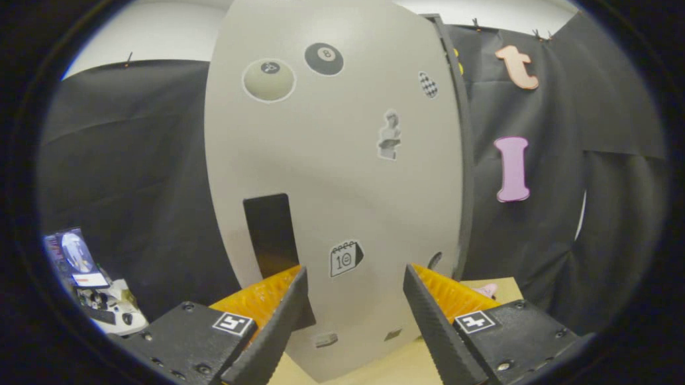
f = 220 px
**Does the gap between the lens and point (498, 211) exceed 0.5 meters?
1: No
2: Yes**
2: Yes

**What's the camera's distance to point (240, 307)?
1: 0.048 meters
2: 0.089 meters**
2: 0.089 meters

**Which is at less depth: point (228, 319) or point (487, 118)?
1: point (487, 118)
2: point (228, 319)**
2: point (228, 319)

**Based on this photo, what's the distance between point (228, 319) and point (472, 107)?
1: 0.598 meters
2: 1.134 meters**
2: 1.134 meters

